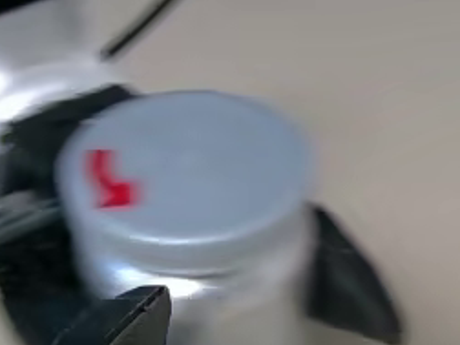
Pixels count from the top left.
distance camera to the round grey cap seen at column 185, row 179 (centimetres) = 15.2
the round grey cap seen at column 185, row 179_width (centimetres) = 5.3
